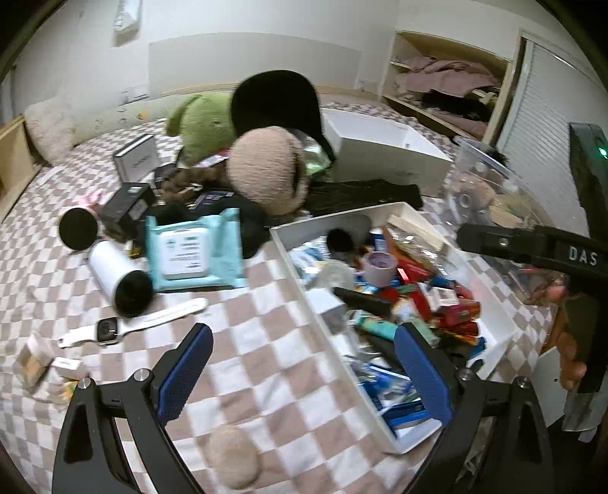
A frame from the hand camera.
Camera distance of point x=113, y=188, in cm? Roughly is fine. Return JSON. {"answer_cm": 43}
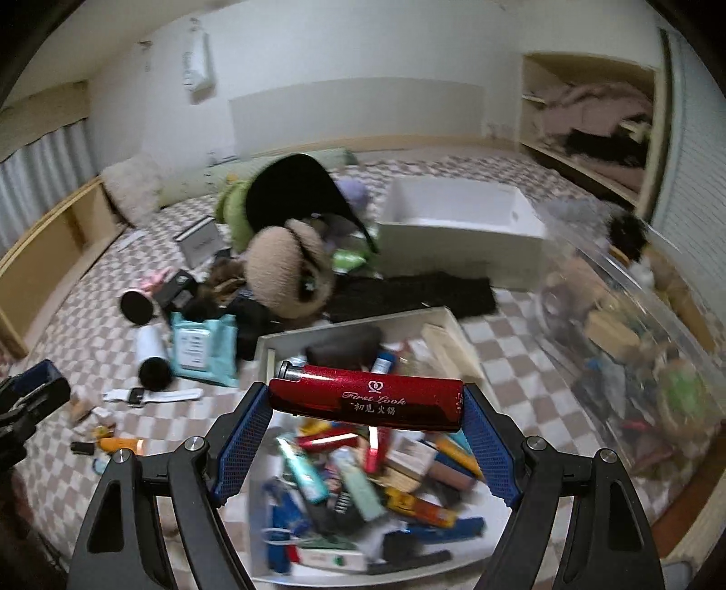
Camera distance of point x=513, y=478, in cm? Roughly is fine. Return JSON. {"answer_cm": 6}
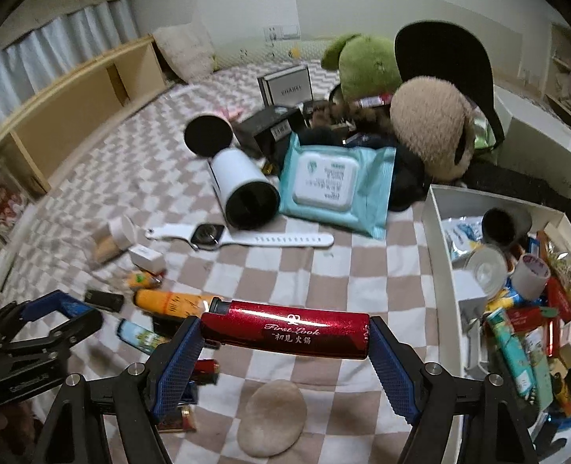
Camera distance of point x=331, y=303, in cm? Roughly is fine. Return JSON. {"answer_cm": 22}
